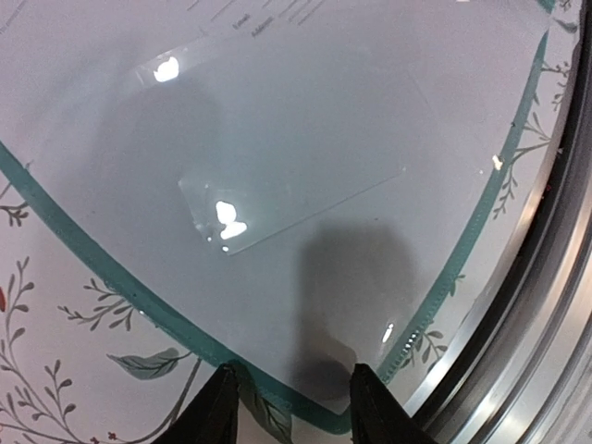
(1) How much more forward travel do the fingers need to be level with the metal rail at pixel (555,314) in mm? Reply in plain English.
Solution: Approximately 12 mm.
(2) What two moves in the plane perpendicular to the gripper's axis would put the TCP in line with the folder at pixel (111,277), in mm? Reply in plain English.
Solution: It's 64 mm to the left and 27 mm up in the gripper's frame.
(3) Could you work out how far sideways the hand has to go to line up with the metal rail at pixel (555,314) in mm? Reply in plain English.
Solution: It comes to 115 mm to the right.
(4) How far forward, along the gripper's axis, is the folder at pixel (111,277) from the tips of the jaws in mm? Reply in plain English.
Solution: Estimated 17 mm.
